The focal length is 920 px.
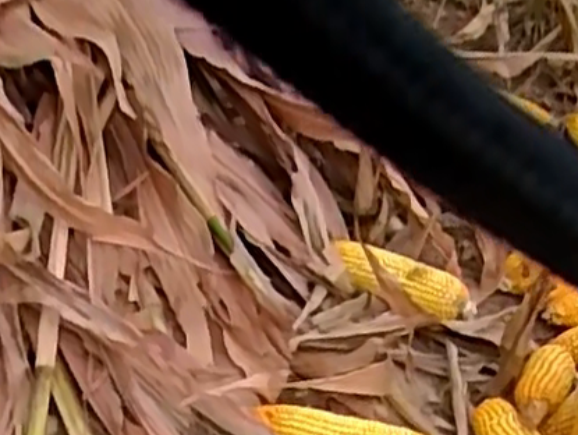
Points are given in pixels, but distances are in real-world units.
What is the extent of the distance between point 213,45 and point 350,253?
0.294 metres

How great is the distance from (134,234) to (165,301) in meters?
0.115

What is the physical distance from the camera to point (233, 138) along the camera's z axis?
114.5 centimetres

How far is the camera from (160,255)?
105.6 cm

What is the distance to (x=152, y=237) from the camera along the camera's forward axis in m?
1.038

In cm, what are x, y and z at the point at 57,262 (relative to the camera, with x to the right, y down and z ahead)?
(-25.9, 5.1, 103.5)

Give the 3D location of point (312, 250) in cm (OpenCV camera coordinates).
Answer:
(2.8, 3.9, 109.5)

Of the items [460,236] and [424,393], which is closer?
[424,393]

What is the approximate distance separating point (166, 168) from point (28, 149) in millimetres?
161

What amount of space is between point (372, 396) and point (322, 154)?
355mm

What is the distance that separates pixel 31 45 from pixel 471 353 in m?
0.586

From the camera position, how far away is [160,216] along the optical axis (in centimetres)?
108.4

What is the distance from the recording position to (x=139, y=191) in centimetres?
107.4

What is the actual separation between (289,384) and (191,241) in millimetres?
220

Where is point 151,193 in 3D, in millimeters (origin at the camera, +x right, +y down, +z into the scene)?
(-160, -28, 1071)

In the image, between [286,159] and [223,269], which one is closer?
[223,269]

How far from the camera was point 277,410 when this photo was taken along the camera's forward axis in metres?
0.955

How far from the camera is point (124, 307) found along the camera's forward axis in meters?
1.018

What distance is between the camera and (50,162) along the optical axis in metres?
0.963

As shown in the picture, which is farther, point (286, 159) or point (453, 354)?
point (286, 159)

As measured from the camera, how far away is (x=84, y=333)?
3.199 ft
